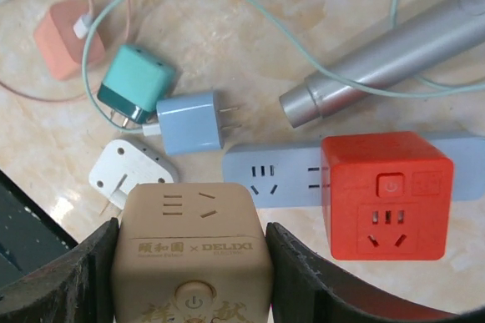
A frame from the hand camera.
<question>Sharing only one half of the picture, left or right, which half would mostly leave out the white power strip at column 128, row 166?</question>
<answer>right</answer>
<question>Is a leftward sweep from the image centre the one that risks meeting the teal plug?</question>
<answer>yes</answer>
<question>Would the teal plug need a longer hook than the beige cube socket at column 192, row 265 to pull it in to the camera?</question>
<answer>yes</answer>
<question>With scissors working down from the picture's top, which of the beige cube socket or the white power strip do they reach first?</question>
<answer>the white power strip</answer>
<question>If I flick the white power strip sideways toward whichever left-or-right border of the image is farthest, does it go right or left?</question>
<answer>right</answer>
